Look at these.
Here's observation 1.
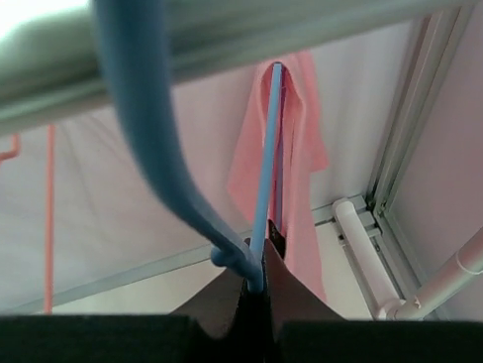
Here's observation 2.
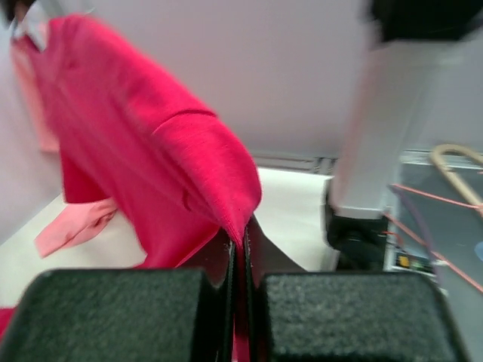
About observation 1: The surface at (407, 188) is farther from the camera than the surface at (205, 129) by 14 cm.
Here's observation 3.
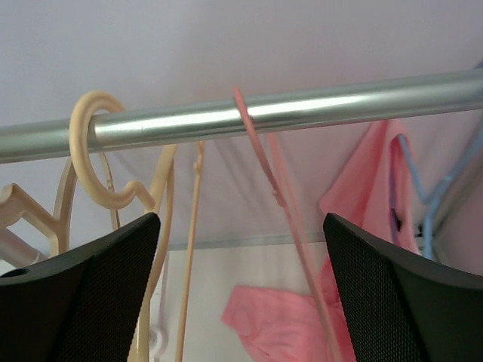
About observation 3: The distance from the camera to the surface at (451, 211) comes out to 55 cm.
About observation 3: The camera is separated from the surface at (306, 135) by 44 cm.
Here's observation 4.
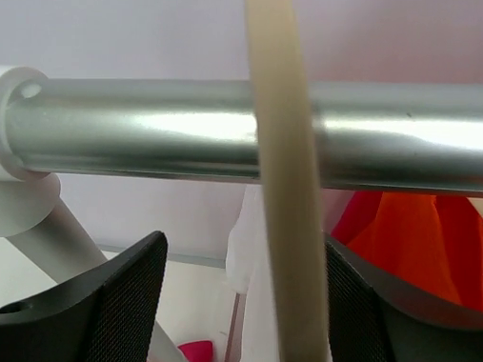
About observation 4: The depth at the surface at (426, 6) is 25 cm.
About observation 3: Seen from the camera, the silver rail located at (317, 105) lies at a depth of 14 cm.
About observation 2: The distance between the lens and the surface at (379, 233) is 35 cm.
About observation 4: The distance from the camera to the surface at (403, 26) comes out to 27 cm.
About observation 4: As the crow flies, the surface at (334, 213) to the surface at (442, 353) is 40 cm.
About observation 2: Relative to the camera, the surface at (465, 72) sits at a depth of 49 cm.
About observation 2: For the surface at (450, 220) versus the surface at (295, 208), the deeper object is the surface at (295, 208).
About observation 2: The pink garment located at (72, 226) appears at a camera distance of 64 cm.
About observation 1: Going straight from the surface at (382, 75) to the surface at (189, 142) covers 21 cm.
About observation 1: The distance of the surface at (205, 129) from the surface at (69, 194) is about 15 cm.
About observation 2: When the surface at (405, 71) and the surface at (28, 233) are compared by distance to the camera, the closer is the surface at (405, 71).
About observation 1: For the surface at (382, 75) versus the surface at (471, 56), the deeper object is the surface at (382, 75).
